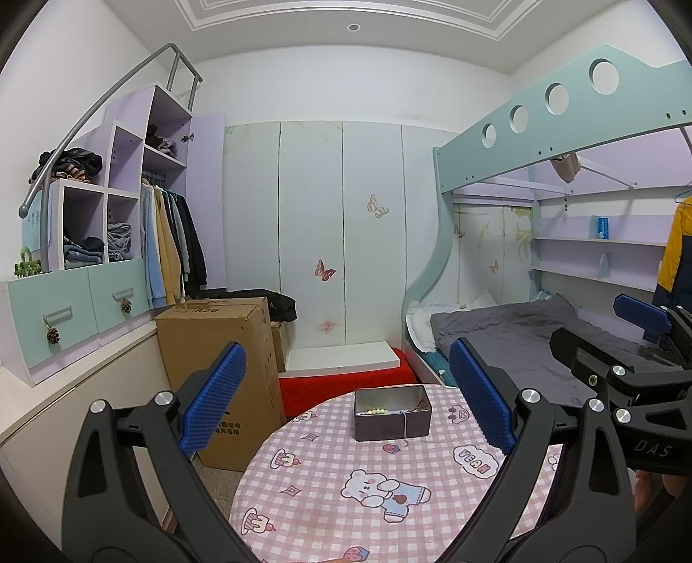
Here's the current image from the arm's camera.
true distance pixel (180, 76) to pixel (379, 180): 1.7 meters
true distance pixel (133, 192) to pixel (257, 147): 0.8 meters
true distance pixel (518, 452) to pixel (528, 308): 1.8 meters
